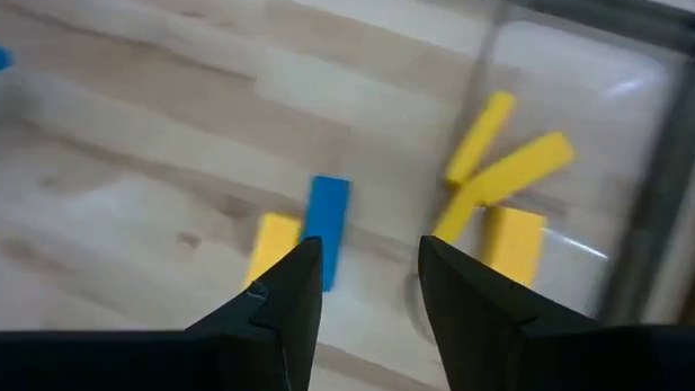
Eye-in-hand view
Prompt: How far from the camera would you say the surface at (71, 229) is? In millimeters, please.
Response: About 325 millimeters.

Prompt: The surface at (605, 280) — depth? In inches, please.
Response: Roughly 11.3 inches.

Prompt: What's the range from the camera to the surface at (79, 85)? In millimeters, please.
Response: 328 millimeters from the camera.

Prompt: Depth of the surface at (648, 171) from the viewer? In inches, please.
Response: 11.2 inches.

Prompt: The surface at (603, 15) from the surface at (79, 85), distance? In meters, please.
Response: Roughly 0.447 meters.

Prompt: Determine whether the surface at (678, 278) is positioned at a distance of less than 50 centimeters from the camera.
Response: Yes

